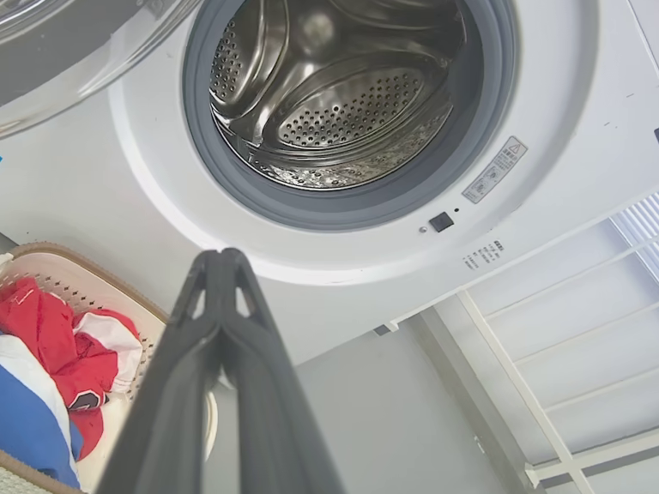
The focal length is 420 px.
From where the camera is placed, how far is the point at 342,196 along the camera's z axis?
22.45 inches

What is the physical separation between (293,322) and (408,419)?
89.5cm

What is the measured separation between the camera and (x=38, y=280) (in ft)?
1.479

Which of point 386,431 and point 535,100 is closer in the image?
point 535,100

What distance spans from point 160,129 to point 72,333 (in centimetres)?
25.9

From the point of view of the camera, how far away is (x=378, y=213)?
0.559 meters

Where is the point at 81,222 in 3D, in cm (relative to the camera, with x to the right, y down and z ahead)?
(-32.7, -3.2, 50.5)

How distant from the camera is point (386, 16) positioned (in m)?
0.749

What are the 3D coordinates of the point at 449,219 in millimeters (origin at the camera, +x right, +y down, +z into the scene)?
(146, -34, 568)

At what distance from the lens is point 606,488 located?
1.929 metres

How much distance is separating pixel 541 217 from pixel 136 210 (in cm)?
49.3

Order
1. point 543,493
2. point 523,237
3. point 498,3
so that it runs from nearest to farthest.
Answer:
point 498,3 < point 523,237 < point 543,493

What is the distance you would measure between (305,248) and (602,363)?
6.014 feet

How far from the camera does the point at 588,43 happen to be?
0.437 m

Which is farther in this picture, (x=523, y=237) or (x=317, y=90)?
(x=317, y=90)

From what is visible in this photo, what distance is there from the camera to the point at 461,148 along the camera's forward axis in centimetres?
51.1

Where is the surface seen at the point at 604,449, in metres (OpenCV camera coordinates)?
(1.099, 0.822, 1.925)

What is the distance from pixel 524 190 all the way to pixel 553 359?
175.7cm

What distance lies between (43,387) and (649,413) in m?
2.184

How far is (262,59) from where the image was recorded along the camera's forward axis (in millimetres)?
778

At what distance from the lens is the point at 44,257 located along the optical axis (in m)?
0.433

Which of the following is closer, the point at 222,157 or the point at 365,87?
the point at 222,157

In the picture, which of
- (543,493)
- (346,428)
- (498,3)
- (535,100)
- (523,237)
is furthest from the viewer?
(543,493)
